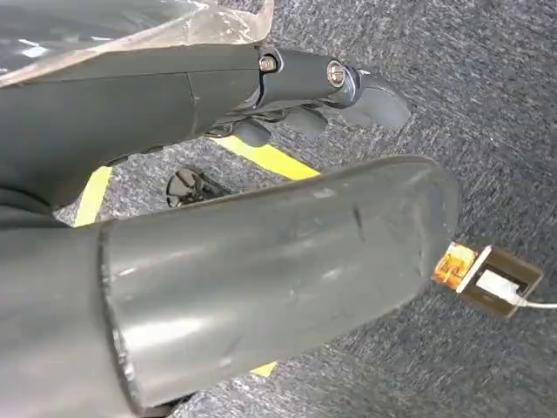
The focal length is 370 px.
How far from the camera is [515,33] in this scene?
52.8 centimetres

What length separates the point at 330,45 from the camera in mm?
605

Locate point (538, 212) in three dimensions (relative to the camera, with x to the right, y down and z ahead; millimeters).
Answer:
(440, 5, 588)

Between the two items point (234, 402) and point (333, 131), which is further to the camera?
point (234, 402)

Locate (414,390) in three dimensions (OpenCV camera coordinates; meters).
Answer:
(0.286, 0.381, 0.751)

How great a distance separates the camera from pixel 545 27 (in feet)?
1.691

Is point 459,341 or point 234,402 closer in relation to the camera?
point 459,341

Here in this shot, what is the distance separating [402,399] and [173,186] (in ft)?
2.115

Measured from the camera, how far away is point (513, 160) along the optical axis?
0.578m

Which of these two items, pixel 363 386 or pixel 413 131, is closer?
pixel 413 131

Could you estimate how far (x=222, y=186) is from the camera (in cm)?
73.2

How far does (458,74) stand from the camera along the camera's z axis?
22.27 inches

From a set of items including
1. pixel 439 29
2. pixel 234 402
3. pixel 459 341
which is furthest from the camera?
pixel 234 402

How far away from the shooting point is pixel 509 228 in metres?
0.608

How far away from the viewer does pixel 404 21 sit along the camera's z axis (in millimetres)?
566

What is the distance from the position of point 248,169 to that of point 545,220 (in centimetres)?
52.9

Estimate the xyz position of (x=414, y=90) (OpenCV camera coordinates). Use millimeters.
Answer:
(223, -194, 590)

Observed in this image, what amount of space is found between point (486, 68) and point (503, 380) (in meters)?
0.591

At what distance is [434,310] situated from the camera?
688mm

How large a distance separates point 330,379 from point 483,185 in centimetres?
51.2

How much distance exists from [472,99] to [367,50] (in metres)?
0.186

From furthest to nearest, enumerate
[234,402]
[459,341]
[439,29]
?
[234,402] > [459,341] > [439,29]

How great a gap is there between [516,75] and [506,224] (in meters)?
0.244
